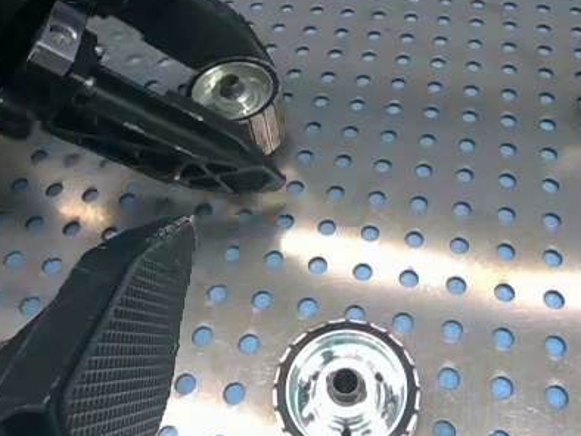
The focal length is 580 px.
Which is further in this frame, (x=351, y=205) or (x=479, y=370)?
(x=351, y=205)

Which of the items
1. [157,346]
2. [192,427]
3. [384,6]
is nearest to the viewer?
[157,346]

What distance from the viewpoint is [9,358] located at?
0.215ft

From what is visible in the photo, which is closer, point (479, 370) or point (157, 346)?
point (157, 346)

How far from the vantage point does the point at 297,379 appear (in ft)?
0.510

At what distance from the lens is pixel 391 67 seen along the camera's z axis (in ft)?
0.862

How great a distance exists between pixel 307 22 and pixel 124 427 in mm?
246

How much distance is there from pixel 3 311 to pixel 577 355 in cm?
18.7

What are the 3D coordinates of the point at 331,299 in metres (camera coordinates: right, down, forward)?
(0.014, 0.027, 0.198)

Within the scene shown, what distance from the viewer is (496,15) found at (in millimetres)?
279

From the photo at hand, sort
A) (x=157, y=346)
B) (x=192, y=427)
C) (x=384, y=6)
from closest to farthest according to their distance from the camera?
1. (x=157, y=346)
2. (x=192, y=427)
3. (x=384, y=6)

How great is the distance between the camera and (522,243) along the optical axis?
203 mm

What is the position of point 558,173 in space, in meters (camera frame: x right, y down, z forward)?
(0.104, -0.017, 0.221)

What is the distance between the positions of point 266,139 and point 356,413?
113mm

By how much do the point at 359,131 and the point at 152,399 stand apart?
17.4cm

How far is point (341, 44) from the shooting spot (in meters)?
0.274

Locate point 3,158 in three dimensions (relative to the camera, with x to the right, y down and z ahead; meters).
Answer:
(-0.118, -0.025, 0.245)

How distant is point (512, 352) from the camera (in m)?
0.181

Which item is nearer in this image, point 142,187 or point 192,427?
point 192,427

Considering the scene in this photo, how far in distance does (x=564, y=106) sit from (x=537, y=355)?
0.116 meters

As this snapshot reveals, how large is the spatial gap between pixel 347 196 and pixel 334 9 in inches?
4.73

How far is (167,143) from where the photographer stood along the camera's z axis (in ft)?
0.589

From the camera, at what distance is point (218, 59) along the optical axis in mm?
245
